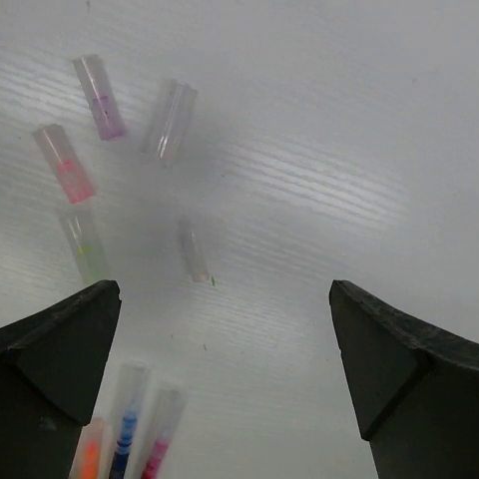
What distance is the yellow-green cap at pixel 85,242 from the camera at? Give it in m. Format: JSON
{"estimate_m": 0.210}
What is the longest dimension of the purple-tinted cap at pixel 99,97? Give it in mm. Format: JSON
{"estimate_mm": 41}
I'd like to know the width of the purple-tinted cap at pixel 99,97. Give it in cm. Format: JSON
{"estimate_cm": 1.2}
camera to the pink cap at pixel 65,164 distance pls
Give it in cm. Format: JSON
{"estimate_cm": 19.8}
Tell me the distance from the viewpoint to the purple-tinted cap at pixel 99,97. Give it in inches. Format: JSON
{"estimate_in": 7.6}
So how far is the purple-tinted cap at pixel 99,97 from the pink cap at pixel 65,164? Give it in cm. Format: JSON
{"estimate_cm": 3.8}
